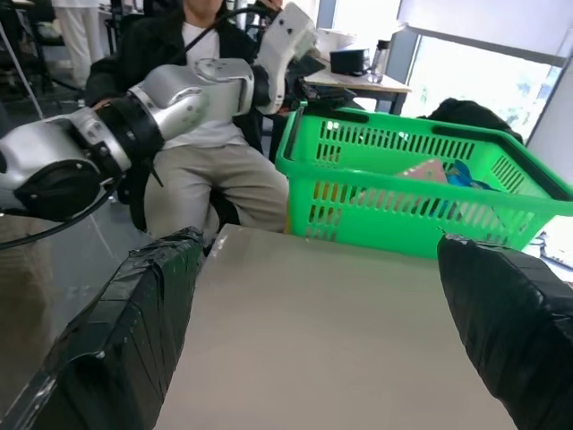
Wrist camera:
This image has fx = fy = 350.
The seated person at (210, 166) lies at roughly 95 centimetres from the camera.
Comparing the point at (92, 93) with the point at (477, 290), the nearer to the camera is the point at (477, 290).
From where the picture was taken, the point at (141, 344) is about 6 centimetres away.
The depth of the point at (549, 197) is 45 centimetres.
As far as I can tell, the point at (157, 39) is 91 centimetres from the camera.
Of the point at (551, 215) and the point at (261, 198), the more remote from the camera is the point at (261, 198).
Taking depth into account, the seated person at (210, 166) and the point at (157, 39) are 36 centimetres apart.
